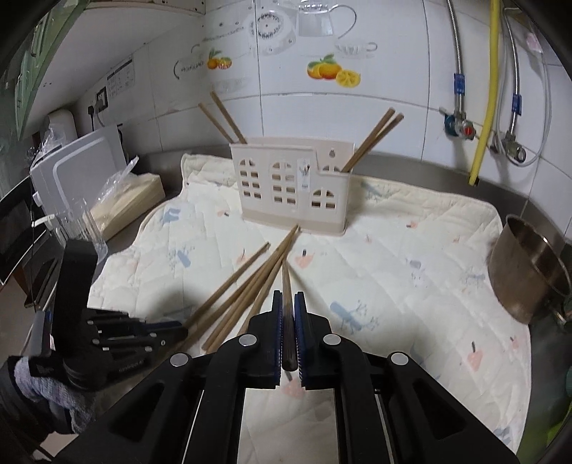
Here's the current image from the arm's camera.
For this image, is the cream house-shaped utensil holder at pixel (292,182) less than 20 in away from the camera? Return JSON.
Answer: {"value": true}
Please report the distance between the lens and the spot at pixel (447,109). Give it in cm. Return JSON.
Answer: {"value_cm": 26.7}
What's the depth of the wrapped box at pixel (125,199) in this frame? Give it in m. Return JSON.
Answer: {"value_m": 0.430}
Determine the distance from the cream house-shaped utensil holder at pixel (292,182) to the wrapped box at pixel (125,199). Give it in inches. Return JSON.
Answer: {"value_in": 16.6}
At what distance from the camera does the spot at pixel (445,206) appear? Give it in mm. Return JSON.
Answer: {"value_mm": 345}
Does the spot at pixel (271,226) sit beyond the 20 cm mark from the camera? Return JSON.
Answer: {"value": true}
